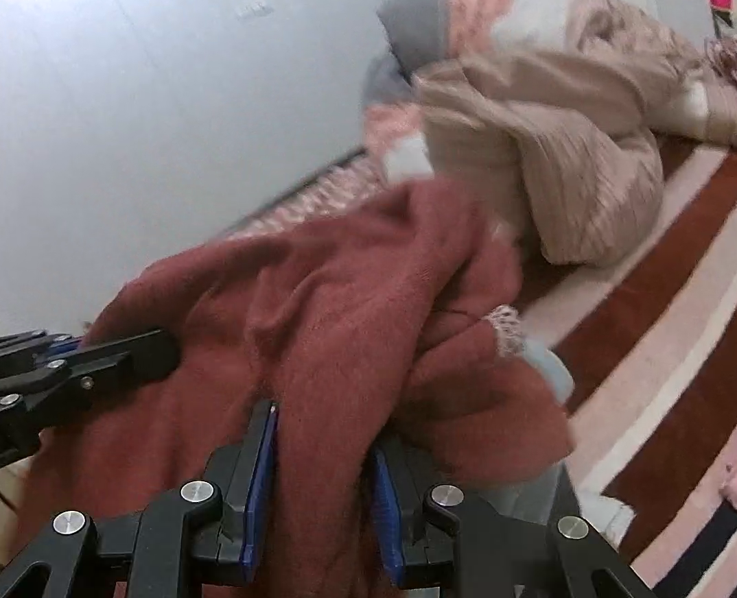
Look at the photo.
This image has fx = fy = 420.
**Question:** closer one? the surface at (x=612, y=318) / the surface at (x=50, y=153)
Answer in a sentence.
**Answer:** For the surface at (x=612, y=318) versus the surface at (x=50, y=153), closer to the camera is the surface at (x=612, y=318).

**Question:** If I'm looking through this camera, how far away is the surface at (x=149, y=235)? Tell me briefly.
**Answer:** The surface at (x=149, y=235) is at a depth of 168 centimeters.

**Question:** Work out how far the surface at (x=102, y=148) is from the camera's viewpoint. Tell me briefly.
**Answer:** The depth of the surface at (x=102, y=148) is 144 centimeters.

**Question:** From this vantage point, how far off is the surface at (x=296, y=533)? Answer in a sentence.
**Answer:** The surface at (x=296, y=533) appears at a camera distance of 9 centimeters.

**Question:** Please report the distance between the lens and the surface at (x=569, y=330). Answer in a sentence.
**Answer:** In this image, the depth of the surface at (x=569, y=330) is roughly 43 centimeters.

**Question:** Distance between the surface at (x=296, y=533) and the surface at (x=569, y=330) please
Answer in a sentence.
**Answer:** The surface at (x=296, y=533) and the surface at (x=569, y=330) are 42 centimeters apart.

